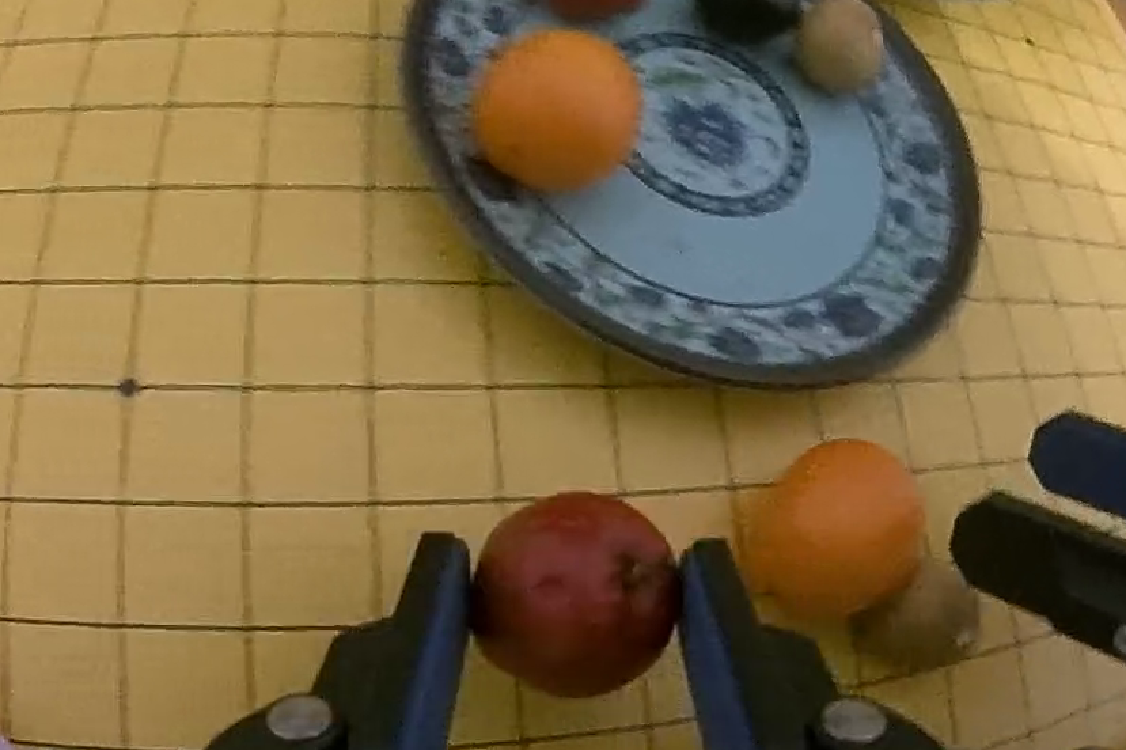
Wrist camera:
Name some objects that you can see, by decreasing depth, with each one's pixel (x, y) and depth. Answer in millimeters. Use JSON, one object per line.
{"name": "orange fruit", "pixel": [553, 109], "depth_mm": 153}
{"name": "orange fruit", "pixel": [840, 531], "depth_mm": 139}

